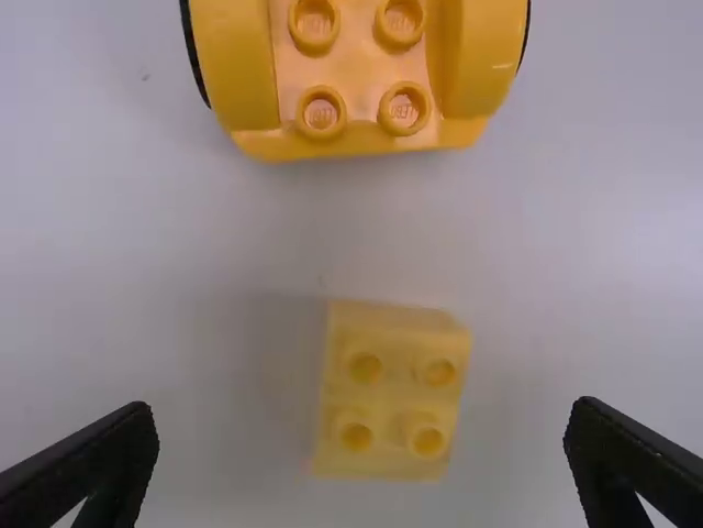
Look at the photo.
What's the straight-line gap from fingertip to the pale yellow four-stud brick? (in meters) It measures 0.01 metres.
